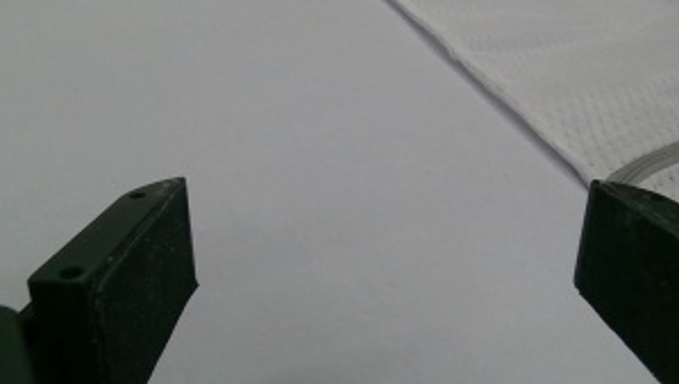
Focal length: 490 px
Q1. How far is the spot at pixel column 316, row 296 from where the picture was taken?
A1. About 16.5 cm from the camera.

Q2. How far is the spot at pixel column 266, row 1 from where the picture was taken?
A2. About 30.2 cm from the camera.

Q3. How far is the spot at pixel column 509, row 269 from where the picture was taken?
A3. About 18.5 cm from the camera.

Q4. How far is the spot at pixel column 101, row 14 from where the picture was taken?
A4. About 26.6 cm from the camera.

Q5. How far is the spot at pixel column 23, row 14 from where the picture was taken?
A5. About 25.7 cm from the camera.

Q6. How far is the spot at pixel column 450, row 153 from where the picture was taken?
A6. About 22.7 cm from the camera.

